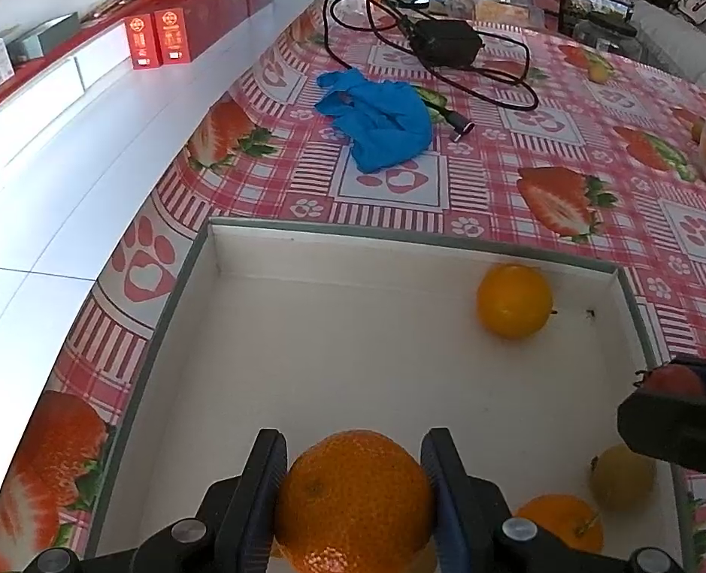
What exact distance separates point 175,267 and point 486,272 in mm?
158

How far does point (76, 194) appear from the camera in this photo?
3.973 feet

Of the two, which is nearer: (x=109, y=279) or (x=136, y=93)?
(x=109, y=279)

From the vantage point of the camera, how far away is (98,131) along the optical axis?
4.792 ft

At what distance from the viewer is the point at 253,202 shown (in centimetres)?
27.8

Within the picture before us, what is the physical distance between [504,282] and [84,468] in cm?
19.8

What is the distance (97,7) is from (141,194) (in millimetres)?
1443

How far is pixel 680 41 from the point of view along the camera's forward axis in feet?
4.709

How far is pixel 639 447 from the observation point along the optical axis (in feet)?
0.341

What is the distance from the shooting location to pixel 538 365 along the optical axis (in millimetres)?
202

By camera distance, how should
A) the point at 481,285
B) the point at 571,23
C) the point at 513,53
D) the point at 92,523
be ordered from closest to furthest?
the point at 92,523 < the point at 481,285 < the point at 513,53 < the point at 571,23

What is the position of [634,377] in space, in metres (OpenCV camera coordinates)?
(0.127, 0.038, 0.178)

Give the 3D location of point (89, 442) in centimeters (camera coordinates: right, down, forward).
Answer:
(-10.9, 6.2, 16.1)

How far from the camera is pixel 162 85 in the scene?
171.8 cm

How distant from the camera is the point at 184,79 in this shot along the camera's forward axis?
175.2cm

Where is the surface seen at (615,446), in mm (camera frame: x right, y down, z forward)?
(107, 63, 158)

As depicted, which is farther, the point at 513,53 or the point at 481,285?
the point at 513,53

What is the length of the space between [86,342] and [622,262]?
0.984 ft

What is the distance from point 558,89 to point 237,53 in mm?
1921

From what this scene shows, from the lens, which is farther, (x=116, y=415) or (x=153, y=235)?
(x=153, y=235)

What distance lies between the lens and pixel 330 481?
91 mm

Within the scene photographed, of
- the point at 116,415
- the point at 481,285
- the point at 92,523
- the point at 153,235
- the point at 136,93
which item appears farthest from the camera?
the point at 136,93

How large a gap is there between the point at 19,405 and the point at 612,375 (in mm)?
1023
